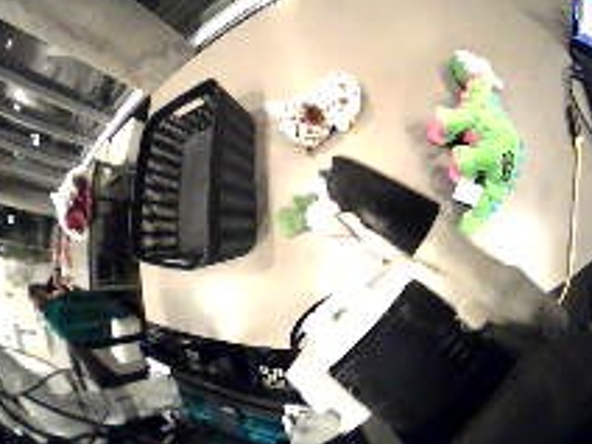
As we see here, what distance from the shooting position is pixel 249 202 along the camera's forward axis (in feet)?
1.35

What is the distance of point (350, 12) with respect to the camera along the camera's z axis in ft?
1.13

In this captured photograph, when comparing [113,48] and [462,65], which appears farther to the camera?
[113,48]

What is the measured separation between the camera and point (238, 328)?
1.440 feet

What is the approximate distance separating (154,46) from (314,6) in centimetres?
137.7

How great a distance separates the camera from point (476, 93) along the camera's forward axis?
0.21m

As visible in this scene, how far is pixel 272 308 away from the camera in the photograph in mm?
406

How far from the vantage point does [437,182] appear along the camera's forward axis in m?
0.29

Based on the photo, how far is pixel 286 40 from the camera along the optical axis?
0.42m

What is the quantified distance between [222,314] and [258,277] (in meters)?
0.14

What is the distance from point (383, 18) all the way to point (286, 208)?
19.26 inches

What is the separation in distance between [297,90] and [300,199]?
0.25m

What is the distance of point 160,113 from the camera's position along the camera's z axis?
421 mm

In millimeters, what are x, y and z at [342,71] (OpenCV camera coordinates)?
(100, -307, 358)

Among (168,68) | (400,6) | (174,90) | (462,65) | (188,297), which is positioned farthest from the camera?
(168,68)

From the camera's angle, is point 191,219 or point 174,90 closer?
point 191,219

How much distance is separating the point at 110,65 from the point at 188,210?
1.46m

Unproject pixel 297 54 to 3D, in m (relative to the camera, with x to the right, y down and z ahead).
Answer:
(0.006, -0.400, 0.404)

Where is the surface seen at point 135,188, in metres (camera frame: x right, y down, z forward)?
(-0.396, -0.064, 0.435)

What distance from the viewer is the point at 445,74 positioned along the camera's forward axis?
0.27 metres

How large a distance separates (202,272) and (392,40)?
684 millimetres

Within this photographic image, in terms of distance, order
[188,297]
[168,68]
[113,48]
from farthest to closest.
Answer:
[168,68] > [113,48] > [188,297]

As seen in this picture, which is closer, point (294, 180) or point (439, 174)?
point (439, 174)
